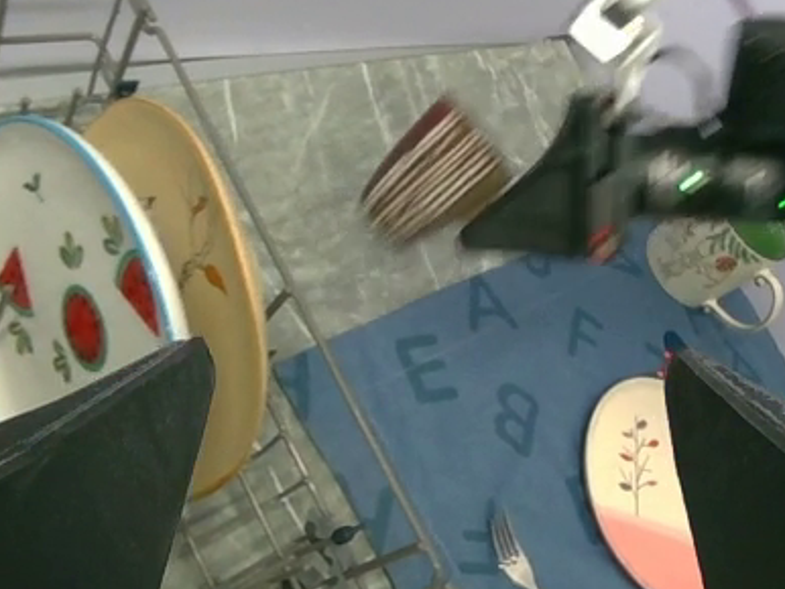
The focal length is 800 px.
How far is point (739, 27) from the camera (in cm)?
42.9
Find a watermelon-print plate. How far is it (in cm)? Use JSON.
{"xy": [43, 297], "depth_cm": 38.9}
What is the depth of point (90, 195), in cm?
33.8
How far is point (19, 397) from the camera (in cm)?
42.4
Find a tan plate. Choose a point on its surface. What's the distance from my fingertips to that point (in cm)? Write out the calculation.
Where the fingertips would meet: at (435, 365), depth: about 14.9 cm
Tan plate: at (206, 285), depth: about 34.5 cm
Ahead = object depth - fingertip depth = 34.5 - 14.9 = 19.6 cm
Right of the fingertips: about -10.7 cm
Down from the fingertips: about -1.2 cm
Distance = sqrt(ahead^2 + right^2 + down^2) = sqrt(19.6^2 + (-10.7)^2 + (-1.2)^2) = 22.4 cm
